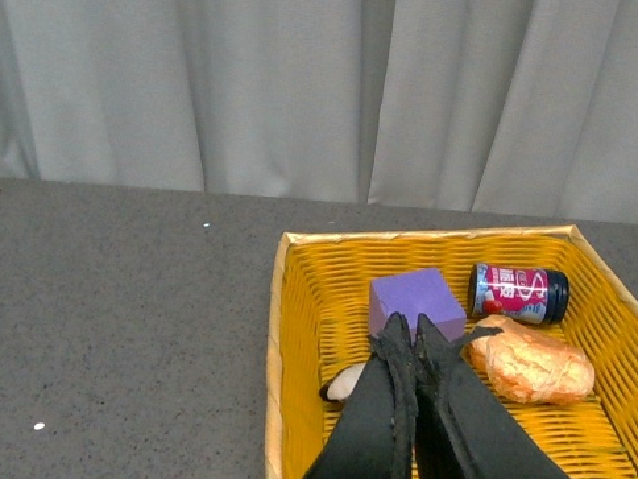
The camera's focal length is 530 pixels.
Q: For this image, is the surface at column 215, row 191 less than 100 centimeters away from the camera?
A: yes
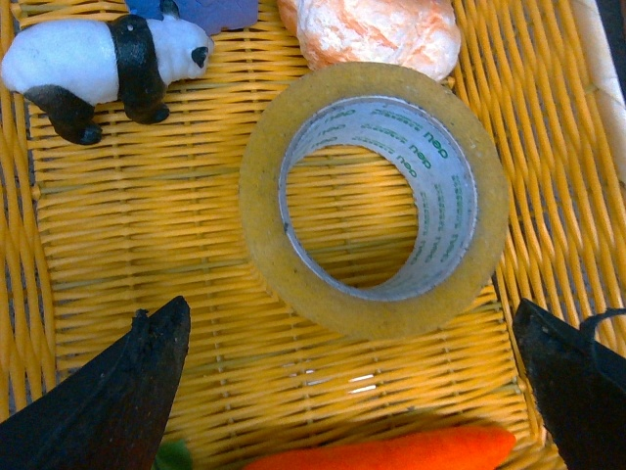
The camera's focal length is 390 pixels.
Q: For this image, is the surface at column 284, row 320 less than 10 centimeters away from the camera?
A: no
